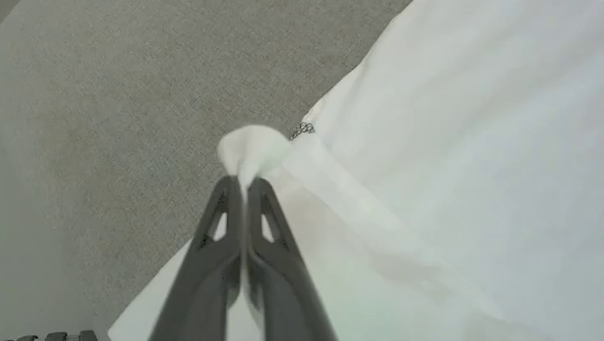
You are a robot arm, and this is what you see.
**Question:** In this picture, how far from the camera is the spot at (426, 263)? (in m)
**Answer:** About 0.168 metres

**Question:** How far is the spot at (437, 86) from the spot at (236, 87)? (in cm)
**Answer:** About 10.5 centimetres

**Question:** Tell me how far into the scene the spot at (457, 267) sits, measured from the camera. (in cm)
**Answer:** About 16.5 centimetres

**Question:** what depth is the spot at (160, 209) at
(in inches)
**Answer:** About 8.2 inches

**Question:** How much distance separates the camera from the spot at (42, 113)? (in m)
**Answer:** About 0.263 metres

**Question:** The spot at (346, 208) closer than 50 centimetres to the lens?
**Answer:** Yep

